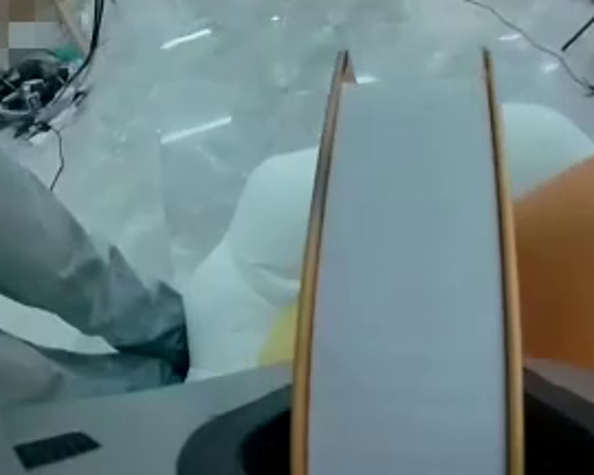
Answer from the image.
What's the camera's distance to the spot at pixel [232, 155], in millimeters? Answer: 1094mm
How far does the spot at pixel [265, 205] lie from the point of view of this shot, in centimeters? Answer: 56.8cm
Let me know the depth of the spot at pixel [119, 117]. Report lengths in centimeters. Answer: 129.3cm
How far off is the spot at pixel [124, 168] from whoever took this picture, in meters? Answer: 1.139m
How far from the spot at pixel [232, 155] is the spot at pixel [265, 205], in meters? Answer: 0.586m
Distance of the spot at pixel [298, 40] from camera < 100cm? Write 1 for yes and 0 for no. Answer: 0
